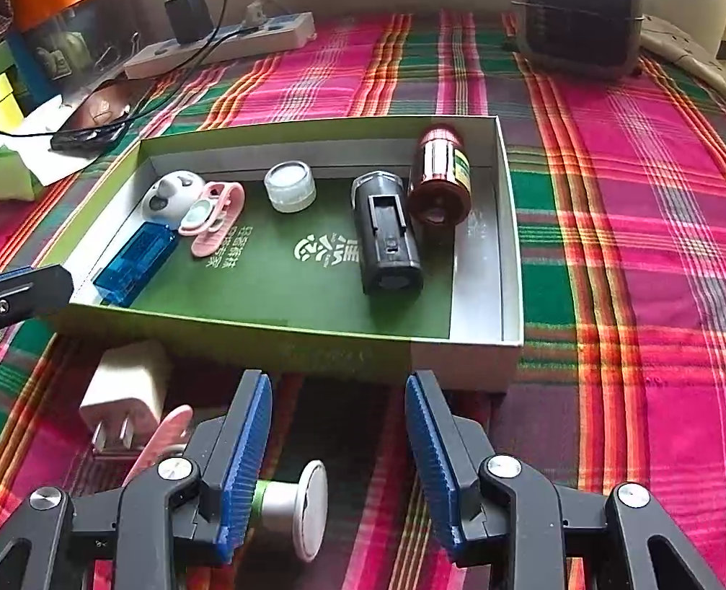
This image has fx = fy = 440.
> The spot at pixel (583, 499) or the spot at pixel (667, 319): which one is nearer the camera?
The spot at pixel (583, 499)
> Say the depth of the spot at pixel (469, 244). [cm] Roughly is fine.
21 centimeters
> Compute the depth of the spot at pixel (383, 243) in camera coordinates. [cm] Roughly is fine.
19 centimeters
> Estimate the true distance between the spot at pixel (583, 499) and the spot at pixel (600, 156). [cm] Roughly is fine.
25 centimeters
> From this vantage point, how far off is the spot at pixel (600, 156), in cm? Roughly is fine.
25 centimeters
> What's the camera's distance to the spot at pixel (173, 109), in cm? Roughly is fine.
38 centimeters
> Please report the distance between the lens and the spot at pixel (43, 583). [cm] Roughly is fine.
4 centimeters
